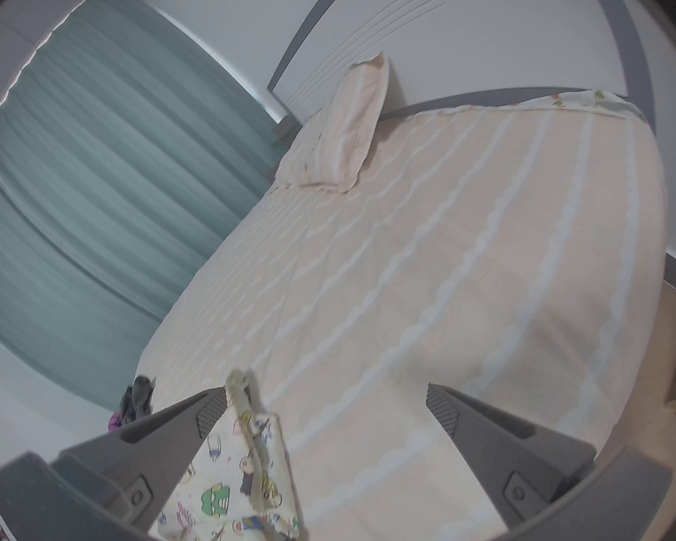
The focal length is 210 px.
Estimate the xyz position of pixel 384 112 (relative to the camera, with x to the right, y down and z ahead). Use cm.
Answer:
(17.0, -55.3, 65.6)

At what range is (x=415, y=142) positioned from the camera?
1.482 feet

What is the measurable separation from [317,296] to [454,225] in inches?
8.46

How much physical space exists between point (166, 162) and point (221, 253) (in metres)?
0.848

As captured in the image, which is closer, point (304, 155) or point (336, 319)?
point (336, 319)

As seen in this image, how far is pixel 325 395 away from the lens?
214 mm

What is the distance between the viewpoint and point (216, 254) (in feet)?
3.685

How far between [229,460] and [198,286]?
972mm

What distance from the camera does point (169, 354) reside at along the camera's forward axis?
0.665 meters

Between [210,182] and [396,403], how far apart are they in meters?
1.646

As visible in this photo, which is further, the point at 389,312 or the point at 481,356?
the point at 389,312

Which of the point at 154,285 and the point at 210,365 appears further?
the point at 154,285

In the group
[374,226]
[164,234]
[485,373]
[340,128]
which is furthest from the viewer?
[164,234]

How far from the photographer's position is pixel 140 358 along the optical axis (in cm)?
110.4

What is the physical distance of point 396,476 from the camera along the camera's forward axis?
0.127 meters

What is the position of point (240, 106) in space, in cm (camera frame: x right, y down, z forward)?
(-66.7, -118.8, 123.0)

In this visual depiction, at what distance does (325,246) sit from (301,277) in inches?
2.83

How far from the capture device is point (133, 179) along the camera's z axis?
1.006 meters

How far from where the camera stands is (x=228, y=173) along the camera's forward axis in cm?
135.1

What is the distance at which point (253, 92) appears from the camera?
3.913 feet

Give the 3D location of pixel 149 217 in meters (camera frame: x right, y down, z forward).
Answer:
(-1.296, -0.393, 1.147)

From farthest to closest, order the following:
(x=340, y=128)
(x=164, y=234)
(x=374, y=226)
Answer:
(x=164, y=234) → (x=340, y=128) → (x=374, y=226)

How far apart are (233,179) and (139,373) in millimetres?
1445
